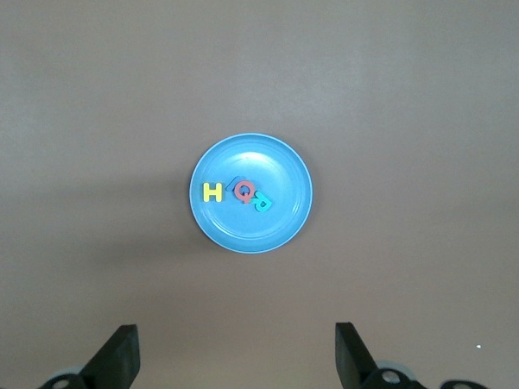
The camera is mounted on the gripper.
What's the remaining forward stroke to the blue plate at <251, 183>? about 39.4 cm
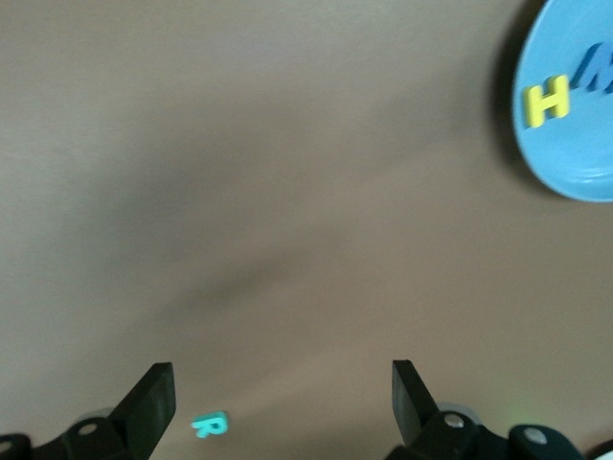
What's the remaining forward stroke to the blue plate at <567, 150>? about 14.6 cm
